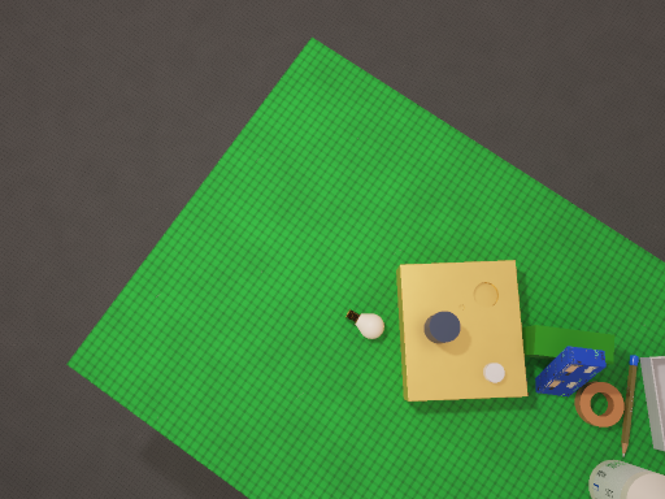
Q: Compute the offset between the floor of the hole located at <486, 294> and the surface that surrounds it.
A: approx. 0.008 meters
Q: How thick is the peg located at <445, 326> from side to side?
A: approx. 0.039 meters
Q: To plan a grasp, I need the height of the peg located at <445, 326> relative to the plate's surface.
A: approx. 0.048 meters
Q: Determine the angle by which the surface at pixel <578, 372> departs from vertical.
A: approx. 20°
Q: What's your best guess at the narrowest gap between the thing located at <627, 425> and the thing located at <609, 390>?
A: approx. 0.007 meters
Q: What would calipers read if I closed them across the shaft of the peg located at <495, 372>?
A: approx. 0.025 meters
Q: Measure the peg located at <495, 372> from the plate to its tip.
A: approx. 0.012 meters
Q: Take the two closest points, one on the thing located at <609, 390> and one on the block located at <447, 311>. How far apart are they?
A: approx. 0.080 meters
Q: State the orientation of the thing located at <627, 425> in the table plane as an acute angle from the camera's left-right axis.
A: approx. 79°
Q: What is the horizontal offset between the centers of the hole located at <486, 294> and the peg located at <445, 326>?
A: approx. 0.078 meters
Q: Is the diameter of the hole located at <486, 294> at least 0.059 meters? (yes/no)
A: no
